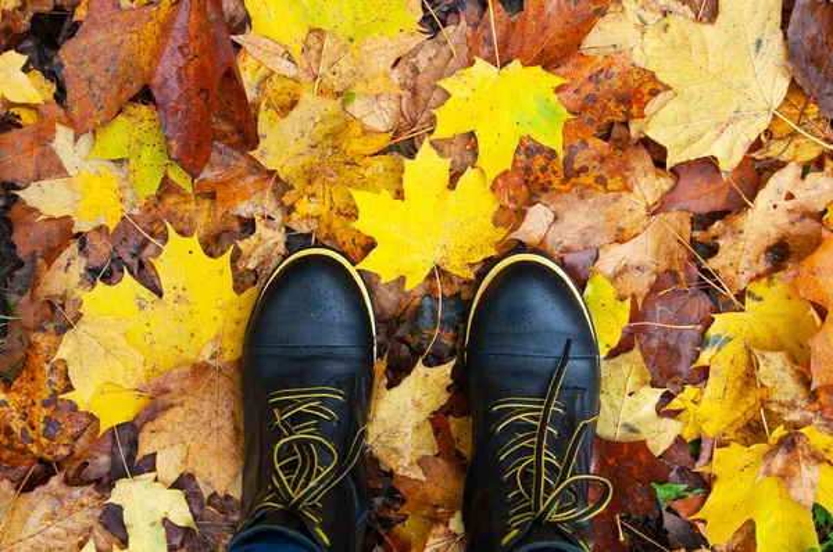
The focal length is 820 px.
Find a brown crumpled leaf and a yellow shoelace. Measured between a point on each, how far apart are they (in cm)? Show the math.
Brown crumpled leaf: pixel (199, 420), depth ≈ 64.2 cm
Yellow shoelace: pixel (306, 454), depth ≈ 62.9 cm
Difference in the image plane ≈ 8.9 cm
Depth difference = 64.2 - 62.9 = 1.3 cm
Straight-line distance = sqrt(difference in the image plane^2 + depth difference^2) = sqrt(8.9^2 + 1.3^2) = 9.0 cm
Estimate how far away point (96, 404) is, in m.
0.64
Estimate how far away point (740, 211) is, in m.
0.62
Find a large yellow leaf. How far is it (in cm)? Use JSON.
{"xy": [326, 167], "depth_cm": 62.1}
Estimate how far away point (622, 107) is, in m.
0.60
